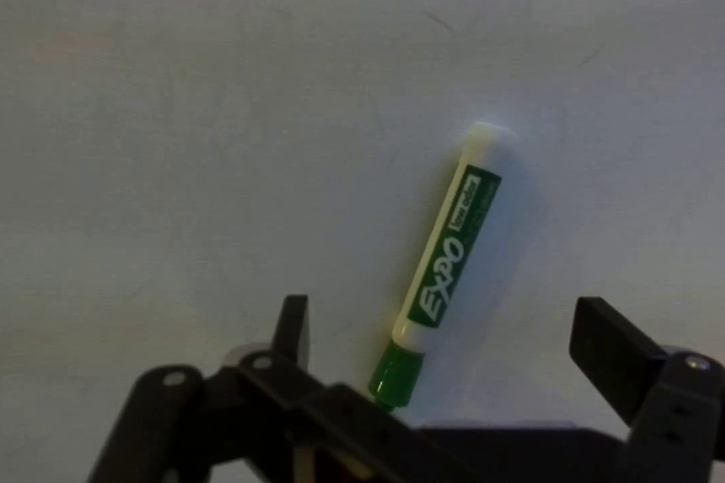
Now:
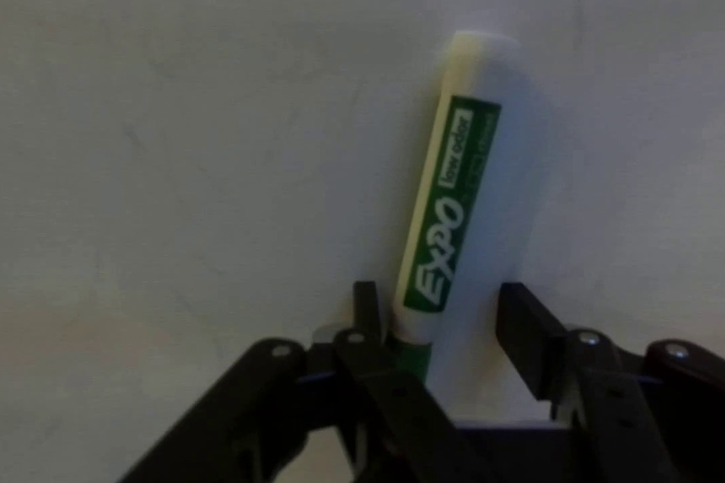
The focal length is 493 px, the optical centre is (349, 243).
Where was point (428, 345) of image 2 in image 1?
[422, 355]
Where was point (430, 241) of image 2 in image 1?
[436, 269]
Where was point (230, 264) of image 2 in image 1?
[277, 264]
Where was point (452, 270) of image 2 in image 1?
[449, 294]
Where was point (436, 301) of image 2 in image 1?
[433, 317]
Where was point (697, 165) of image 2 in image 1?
[639, 246]
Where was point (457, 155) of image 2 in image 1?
[465, 207]
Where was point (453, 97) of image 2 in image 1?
[468, 166]
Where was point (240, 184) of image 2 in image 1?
[298, 203]
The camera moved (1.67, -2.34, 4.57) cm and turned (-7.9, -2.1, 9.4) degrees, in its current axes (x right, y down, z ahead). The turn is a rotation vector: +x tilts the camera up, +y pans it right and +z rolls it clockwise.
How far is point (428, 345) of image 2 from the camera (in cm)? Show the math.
Match in image 1: (422, 355)
Lens distortion: small
Without the rotation = (422, 355) rotated by (7.9, 2.1, -9.4) degrees = (451, 271)
Disparity in y = 271 − 345 = -74 px
Pixels from centre = 271 − 243 = 28 px
Depth = (focal length × move down − pixels from centre × move ahead) ÷ disparity = (493 × (-2.34) − 28 × 4.57) ÷ (-74) = (-1153.62 − 127.96) ÷ (-74) = -1281.58 ÷ (-74) = 17.3 cm
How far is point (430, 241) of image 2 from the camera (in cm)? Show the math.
Match in image 1: (436, 269)
Lens distortion: small
Without the rotation = (436, 269) rotated by (7.9, 2.1, -9.4) degrees = (453, 185)
Disparity in y = 185 − 241 = -56 px
Pixels from centre = 185 − 243 = -58 px
Depth = (focal length × move down − pixels from centre × move ahead) ÷ disparity = (493 × (-2.34) − (-58) × 4.57) ÷ (-56) = (-1153.62 − (-265.06)) ÷ (-56) = -888.56 ÷ (-56) = 15.9 cm
